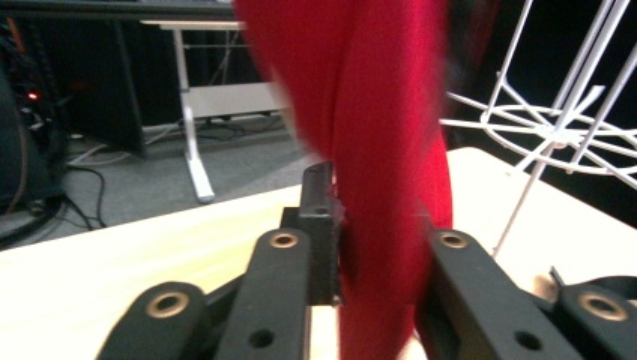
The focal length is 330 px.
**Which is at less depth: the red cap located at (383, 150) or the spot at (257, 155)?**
the red cap located at (383, 150)

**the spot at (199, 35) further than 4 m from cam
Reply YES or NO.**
NO

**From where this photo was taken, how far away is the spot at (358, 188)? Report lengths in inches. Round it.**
roughly 3 in

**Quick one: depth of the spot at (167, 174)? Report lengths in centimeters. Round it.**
roughly 159 cm

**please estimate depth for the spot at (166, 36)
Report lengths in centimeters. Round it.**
roughly 170 cm

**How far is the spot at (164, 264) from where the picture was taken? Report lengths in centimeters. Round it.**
roughly 35 cm

